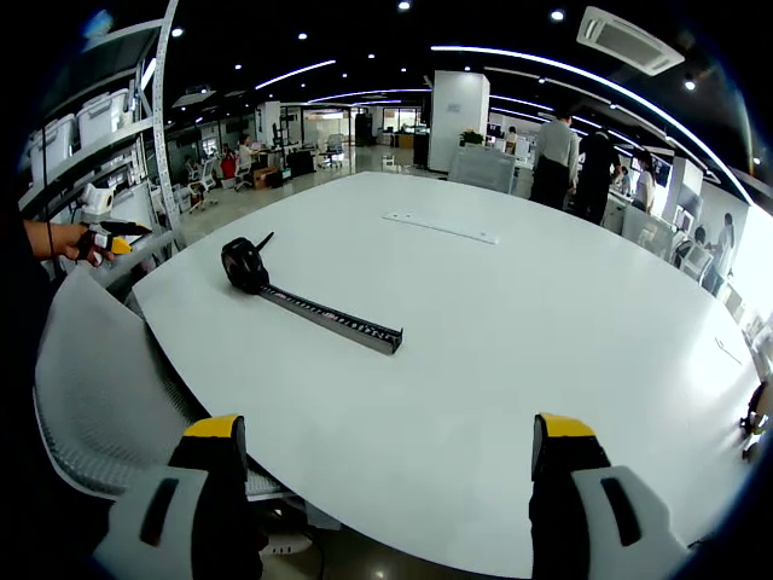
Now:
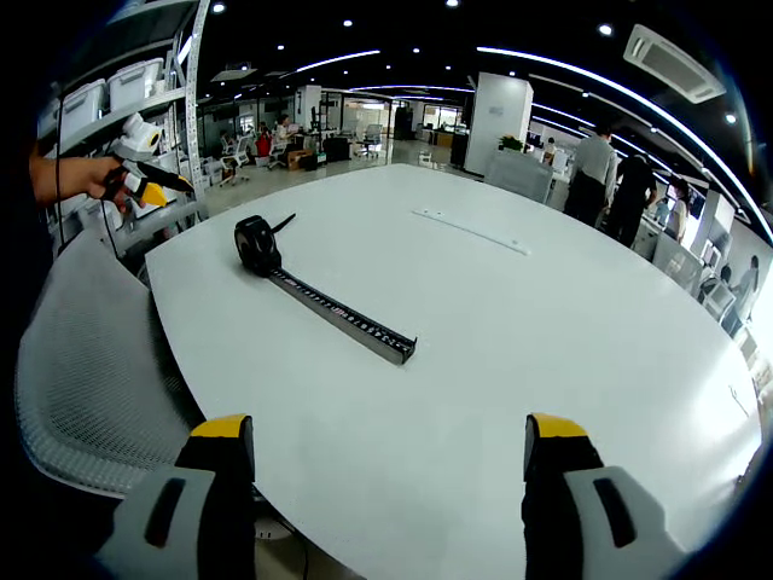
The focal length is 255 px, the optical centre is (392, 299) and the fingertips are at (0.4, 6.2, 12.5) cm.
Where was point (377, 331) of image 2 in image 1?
[367, 328]
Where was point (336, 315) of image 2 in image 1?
[327, 319]
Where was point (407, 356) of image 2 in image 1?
[396, 346]
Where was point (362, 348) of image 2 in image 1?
[354, 344]
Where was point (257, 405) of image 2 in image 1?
[260, 411]
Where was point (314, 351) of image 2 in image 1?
[311, 353]
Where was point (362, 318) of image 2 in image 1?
[351, 318]
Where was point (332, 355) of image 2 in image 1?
[329, 355]
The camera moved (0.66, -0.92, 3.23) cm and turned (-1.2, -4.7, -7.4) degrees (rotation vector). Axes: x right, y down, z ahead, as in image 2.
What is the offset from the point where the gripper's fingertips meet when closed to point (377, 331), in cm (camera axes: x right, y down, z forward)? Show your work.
Same point in image 1: (367, 328)
Lens distortion: small
Corrected for the turn = (367, 328) rotated by (1.2, 4.7, 7.4) degrees = (385, 320)
Parallax in y = 320 - 331 = -11 px
Pixels from centre = 320 - 299 = 21 px
Depth = (focal length × move down - pixels from centre × move ahead) / parallax = (255 × (-0.92) - 21 × 3.23) / (-11) = (-234.6 - 67.83) / (-11) = -302.43 / (-11) = 27.5 cm
Right of the camera = (x - centre x) × depth / focal length = (377 - 392) × 27.5 / 255 = -1.6 cm
Down from the camera = (y - centre y) × depth / focal length = (331 - 299) × 27.5 / 255 = 3.5 cm
From the fingertips = (right, down, depth) - fingertips = (-1.6, 3.5, 27.5) - (0.4, 6.2, 12.5) = (-2.0, -2.7, 15.0) cm
Is that point where the fingertips would close? no
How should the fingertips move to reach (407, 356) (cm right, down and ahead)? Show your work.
Same point in image 1: (396, 346)
Lens distortion: small
Corrected for the turn = (396, 346) rotated by (1.2, 4.7, 7.4) degrees = (411, 342)
Parallax in y = 342 - 356 = -14 px
Pixels from centre = 342 - 299 = 43 px
Depth = (focal length × move down - pixels from centre × move ahead) / parallax = (255 × (-0.92) - 43 × 3.23) / (-14) = (-234.6 - 138.89) / (-14) = -373.49 / (-14) = 26.7 cm
Right of the camera ≈ 1.7 cm
Down from the camera ≈ 6.2 cm
From the fingertips = (right, down, depth) - fingertips = (1.7, 6.2, 26.7) - (0.4, 6.2, 12.5) = (1.3, 0.0, 14.2) cm
Is that point where the fingertips would close? no
